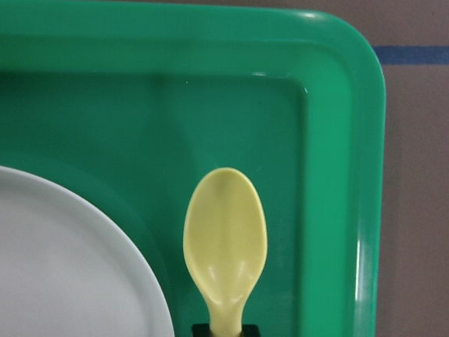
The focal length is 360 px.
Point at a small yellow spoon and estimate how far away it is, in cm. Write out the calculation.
Position in the image: (225, 251)
Edges: (183, 252), (267, 252)
Apparent size = 267 - 183 = 84 px
True size ~ 3.4 cm
Depth = focal length * true size / apparent size = 360 * 3.4 / 84 = 14.6 cm
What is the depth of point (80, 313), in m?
0.176
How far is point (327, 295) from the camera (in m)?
0.192
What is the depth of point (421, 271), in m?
0.205
